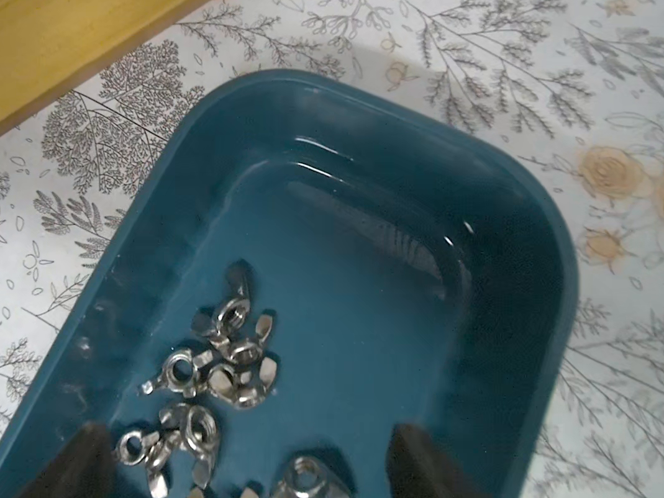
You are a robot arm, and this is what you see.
What's the camera's distance to pixel 503,335?
[A] 9.3 cm
[B] 19.8 cm
[B] 19.8 cm
Give the depth of pixel 41,287 relative to the camera.
[A] 36.6 cm
[B] 21.4 cm
[B] 21.4 cm
How much distance separates the camera from pixel 618,312?
[A] 23.7 cm
[B] 14.5 cm
[A] 23.7 cm
